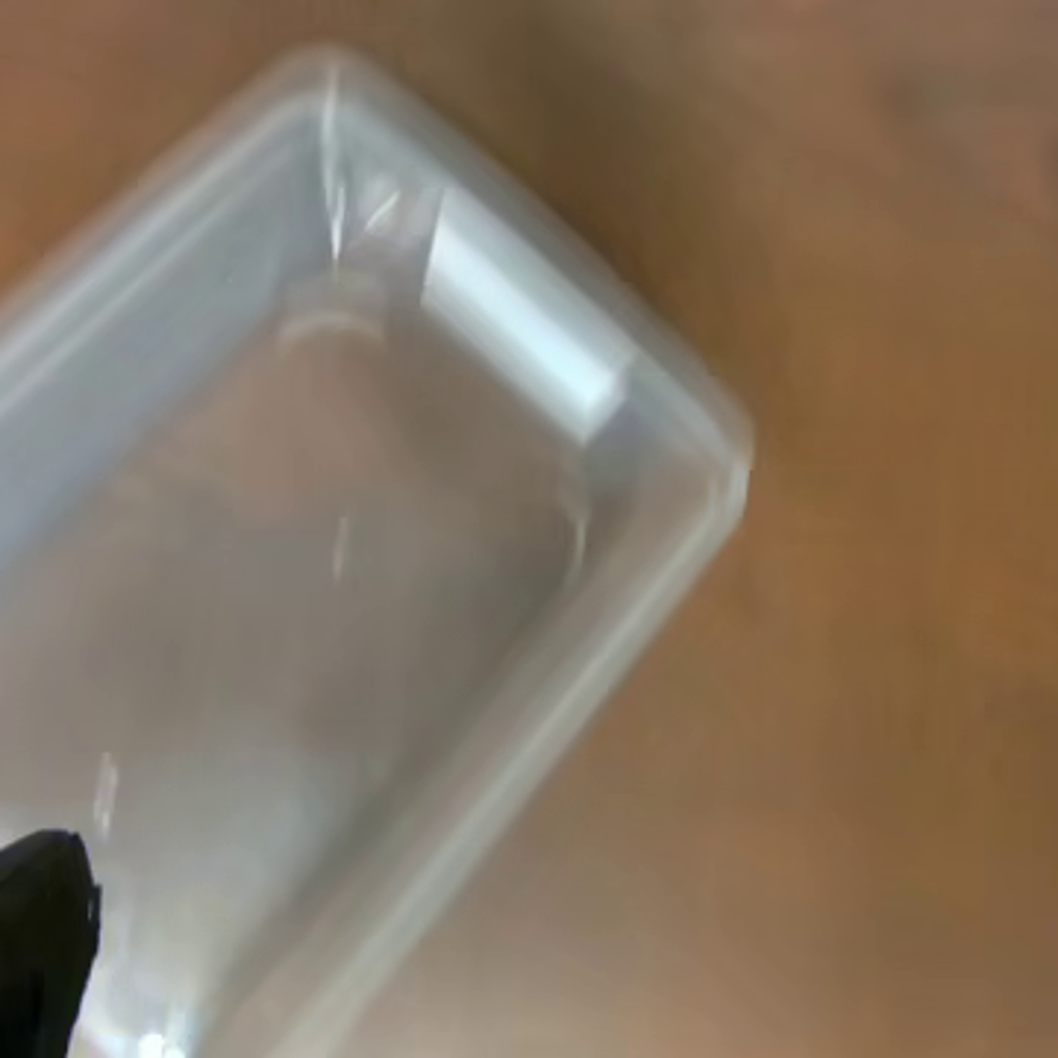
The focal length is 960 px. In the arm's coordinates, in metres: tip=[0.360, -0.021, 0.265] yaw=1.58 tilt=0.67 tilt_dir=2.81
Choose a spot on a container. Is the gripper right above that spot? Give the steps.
Container: pixel (213, 592)
Where the gripper would land: (424, 740)
Gap right in the image ≈ -0.078 m
Gap up in the image ≈ 0.052 m
Image right, in the arm's axes = (cos(yaw), sin(yaw)) = (cos(1.58), sin(1.58)) = (-0.009, 1.000)
Image up, in the arm's axes = (-sin(yaw), cos(yaw)) = (-1.000, -0.009)
Move = gap right × image right + gap up × image up = -0.078 × (-0.009, 1.000) + 0.052 × (-1.000, -0.009) = (-0.051, -0.078) m
New position = tip + move = (0.360, -0.021) + (-0.051, -0.078) = (0.309, -0.099) m
Distance to move = √((-0.051)² + (-0.078)²) = 0.093 m
Lined up (within 0.02 m)? 0.093 ≥ 0.02, so no
